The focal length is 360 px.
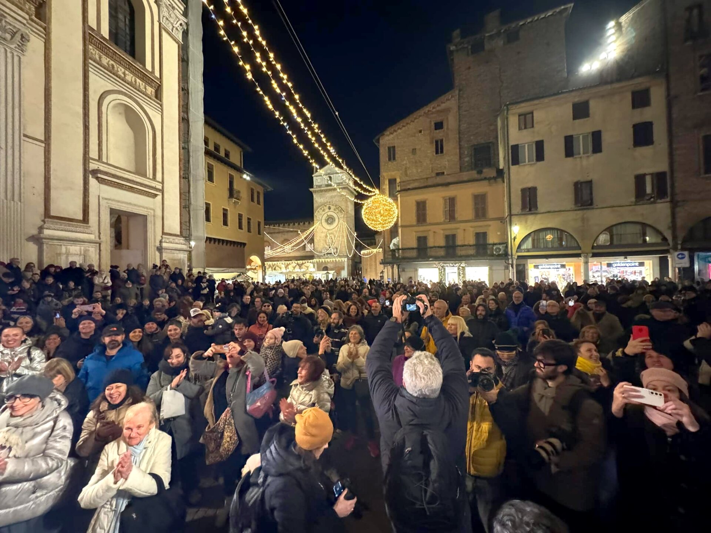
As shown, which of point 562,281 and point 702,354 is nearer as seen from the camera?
point 702,354

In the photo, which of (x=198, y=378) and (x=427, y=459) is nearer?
(x=427, y=459)

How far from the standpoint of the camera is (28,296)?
6.81 metres

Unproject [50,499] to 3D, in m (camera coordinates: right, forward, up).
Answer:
(-2.30, 2.68, -1.76)

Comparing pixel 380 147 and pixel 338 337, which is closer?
pixel 338 337

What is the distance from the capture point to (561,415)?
253 cm

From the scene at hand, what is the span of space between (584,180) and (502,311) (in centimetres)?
1755

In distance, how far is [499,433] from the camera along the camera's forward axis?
8.73ft

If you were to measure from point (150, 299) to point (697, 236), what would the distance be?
24.6 m

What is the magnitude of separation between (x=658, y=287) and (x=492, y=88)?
23.4m

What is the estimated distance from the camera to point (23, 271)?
26.7 feet

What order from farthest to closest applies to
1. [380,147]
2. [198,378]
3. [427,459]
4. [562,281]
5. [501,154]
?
[380,147], [501,154], [562,281], [198,378], [427,459]

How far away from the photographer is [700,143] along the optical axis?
17.9 metres

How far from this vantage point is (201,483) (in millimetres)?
3758

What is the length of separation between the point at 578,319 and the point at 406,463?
193 inches

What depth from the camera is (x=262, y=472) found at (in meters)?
2.10

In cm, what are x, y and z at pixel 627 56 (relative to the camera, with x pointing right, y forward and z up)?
(1751, 2286, 1353)

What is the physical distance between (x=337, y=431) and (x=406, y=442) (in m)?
2.63

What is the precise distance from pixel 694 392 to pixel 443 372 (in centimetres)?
187

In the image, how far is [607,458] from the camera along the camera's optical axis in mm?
2490

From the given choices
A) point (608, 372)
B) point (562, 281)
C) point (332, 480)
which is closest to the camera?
point (332, 480)

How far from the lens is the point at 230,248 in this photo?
25469 mm

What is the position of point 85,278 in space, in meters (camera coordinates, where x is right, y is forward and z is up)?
(-6.60, 8.68, -0.29)
